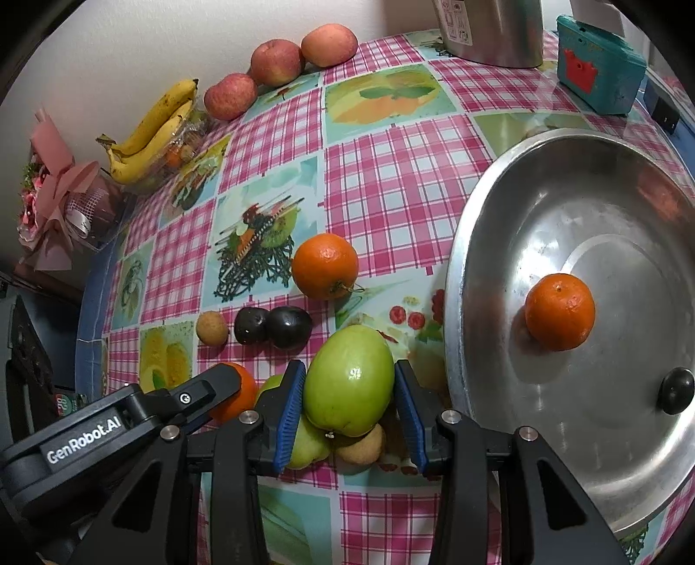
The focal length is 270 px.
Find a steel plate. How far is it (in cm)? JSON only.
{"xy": [558, 183], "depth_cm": 11.3}
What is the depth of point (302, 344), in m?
0.156
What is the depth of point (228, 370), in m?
0.135
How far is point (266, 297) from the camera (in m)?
0.180
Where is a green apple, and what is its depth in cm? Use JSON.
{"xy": [312, 446], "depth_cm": 11.1}
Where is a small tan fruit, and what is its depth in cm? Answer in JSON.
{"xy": [211, 326], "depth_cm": 16.9}
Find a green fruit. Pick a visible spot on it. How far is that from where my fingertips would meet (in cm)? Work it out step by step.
Where the fingertips would meet: pixel (348, 372), depth ≈ 12.9 cm
Green fruit: pixel (348, 387), depth ≈ 10.2 cm
Ahead = object depth − fingertip depth = 10.2 − 12.9 = -2.7 cm
Right of the fingertips ≈ 0.0 cm
Down from the fingertips ≈ -0.2 cm
Distance = √(ahead² + right² + down²) = √((-2.7)² + 0.0² + (-0.2)²) = 2.7 cm
